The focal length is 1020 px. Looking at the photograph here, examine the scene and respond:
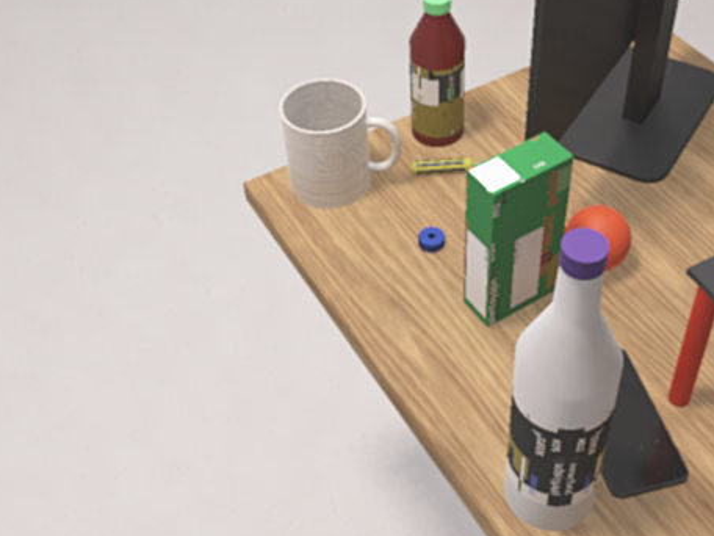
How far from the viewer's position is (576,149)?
1128 mm

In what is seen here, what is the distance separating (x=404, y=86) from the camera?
7.954ft

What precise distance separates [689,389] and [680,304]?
0.12m

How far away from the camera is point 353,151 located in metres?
1.05

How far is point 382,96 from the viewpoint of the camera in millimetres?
2405

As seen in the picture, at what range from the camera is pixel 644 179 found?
1.09 metres

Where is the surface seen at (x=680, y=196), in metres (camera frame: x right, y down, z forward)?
(0.348, -0.077, 1.082)

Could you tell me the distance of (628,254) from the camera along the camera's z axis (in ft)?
3.38

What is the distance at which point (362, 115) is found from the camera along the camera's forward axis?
1040 mm

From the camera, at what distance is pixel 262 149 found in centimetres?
230.2

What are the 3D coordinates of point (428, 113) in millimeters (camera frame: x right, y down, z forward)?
(80, -172, 1125)

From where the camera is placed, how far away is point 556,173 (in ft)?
2.87

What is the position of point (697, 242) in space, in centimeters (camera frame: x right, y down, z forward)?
(35.1, -2.7, 103.7)
